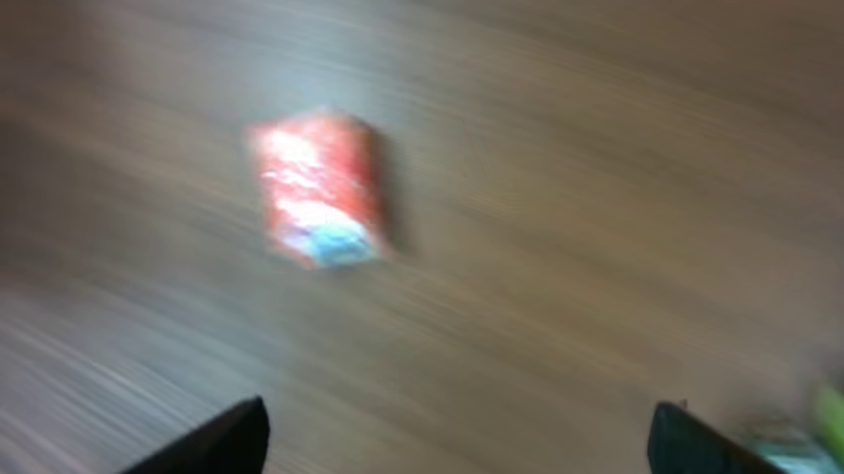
fingertips—the red packet near (309, 146) distance?
A: 316 mm
B: 195 mm
Answer: B
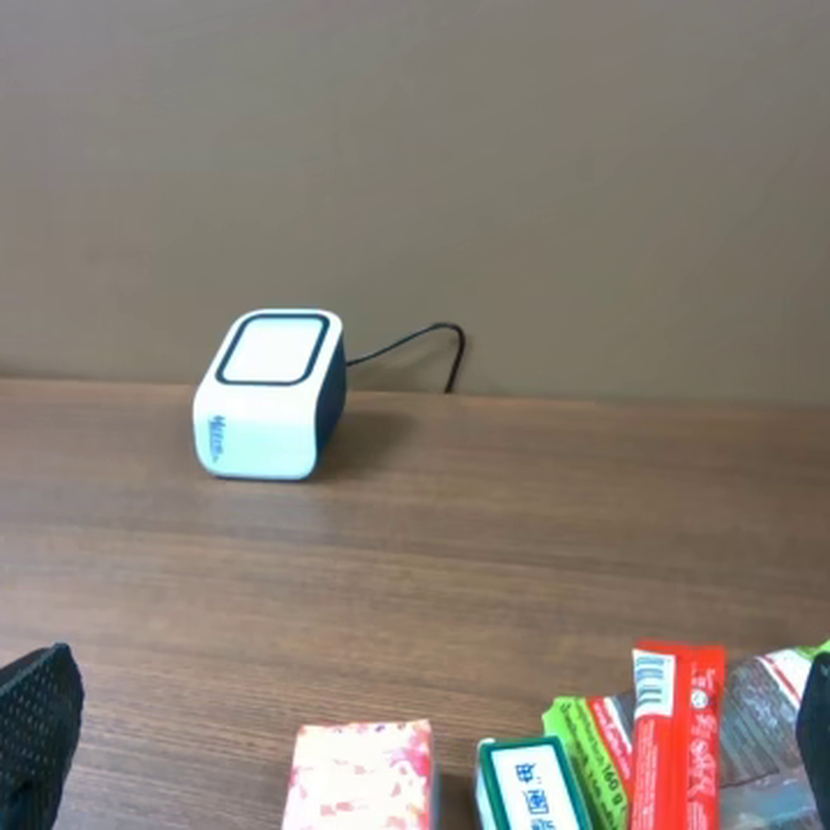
fingertips—the red packet near (674, 669) distance?
A: 27 mm
B: 106 mm
C: 54 mm
D: 207 mm
Answer: D
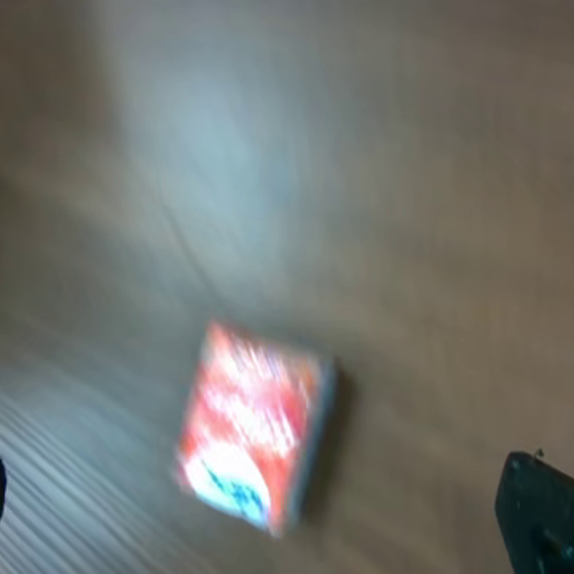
fingertips—the red packet near (263, 385) distance?
A: 26 mm
B: 122 mm
C: 56 mm
Answer: B
